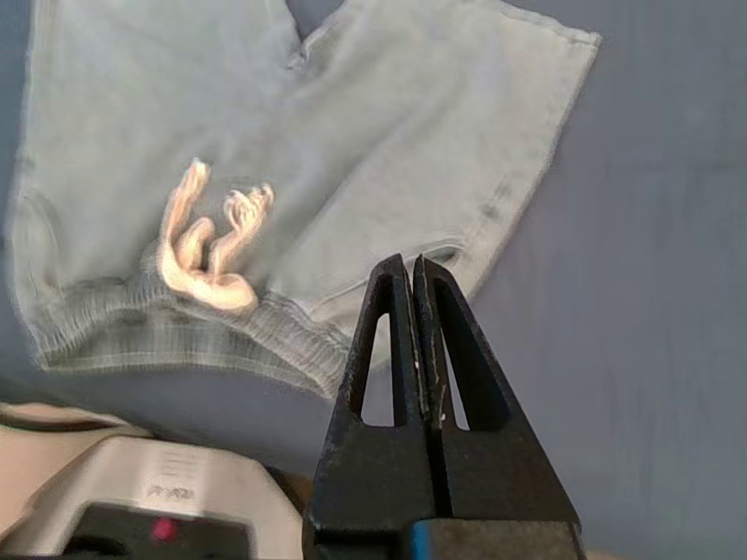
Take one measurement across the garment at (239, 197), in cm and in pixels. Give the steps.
Physical size ≈ 51.0 cm
Edges: (13, 197), (528, 197)
Size in the image = 528 - 13 = 515 px
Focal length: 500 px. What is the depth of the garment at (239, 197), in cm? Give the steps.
Depth = focal length × physical size / size in the image = 500 × 51.0 / 515 = 49.5 cm
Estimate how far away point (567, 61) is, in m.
0.480
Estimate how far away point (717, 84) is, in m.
0.451
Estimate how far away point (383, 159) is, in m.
0.469
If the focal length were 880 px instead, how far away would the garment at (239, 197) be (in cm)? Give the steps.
Depth = focal length × physical size / size in the image = 880 × 51.0 / 515 = 87.1 cm
